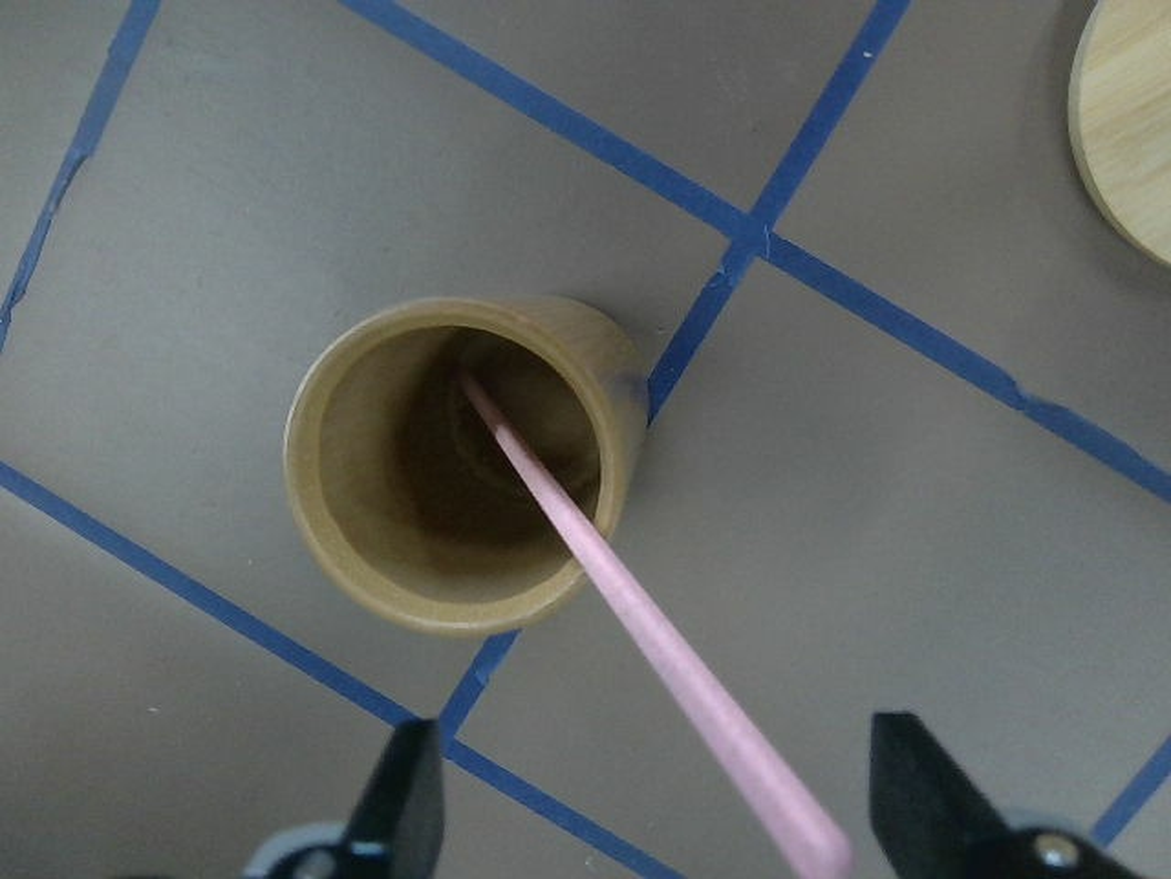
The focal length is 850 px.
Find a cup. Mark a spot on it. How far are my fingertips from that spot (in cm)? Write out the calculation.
Where the fingertips would meet: pixel (653, 752), depth ≈ 16.0 cm
Cup: pixel (416, 517), depth ≈ 25.5 cm
Forward = object depth - fingertip depth = 25.5 - 16.0 = 9.5 cm
Right of the fingertips ≈ -6.5 cm
Down from the fingertips ≈ -3.5 cm
Total distance = sqrt(forward^2 + right^2 + down^2) = sqrt(9.5^2 + (-6.5)^2 + (-3.5)^2) = 12.0 cm
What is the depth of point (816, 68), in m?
0.29
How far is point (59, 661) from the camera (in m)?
0.37
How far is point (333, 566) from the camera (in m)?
0.21
